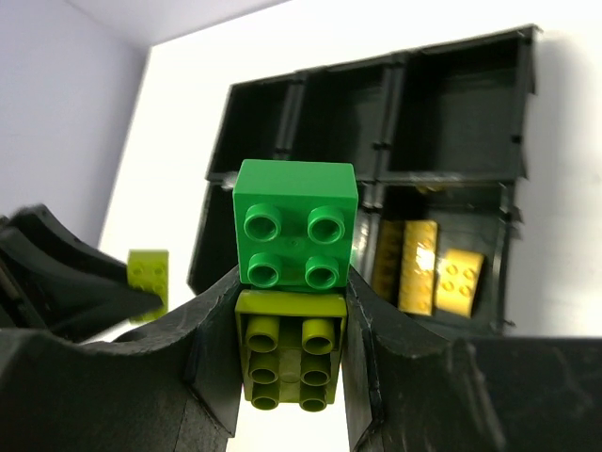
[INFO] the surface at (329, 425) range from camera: 16.0 in
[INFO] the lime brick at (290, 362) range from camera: 4.6 in
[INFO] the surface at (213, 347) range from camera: 3.5 in
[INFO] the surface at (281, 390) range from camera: 5.0 in
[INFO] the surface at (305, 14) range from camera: 22.3 in
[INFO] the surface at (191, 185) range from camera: 25.0 in
